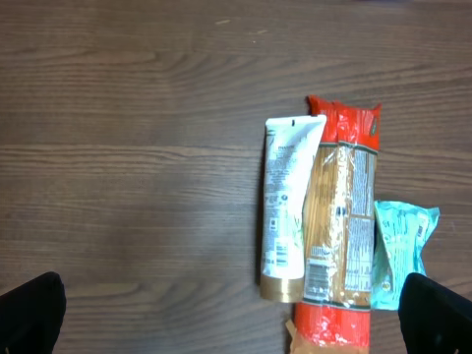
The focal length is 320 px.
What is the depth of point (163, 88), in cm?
39.9
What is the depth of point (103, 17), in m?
0.404
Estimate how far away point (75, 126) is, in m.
0.384
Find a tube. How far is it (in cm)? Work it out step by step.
Pixel: (294, 133)
Edge pixels: (271, 300), (296, 117)
Size in the image = sqrt((296 - 271)^2 + (300 - 117)^2) = 185 px
Physical size: about 20.9 cm
Distance from the camera = focal length * physical size / size in the image = 320 * 20.9 / 185 = 36.2 cm
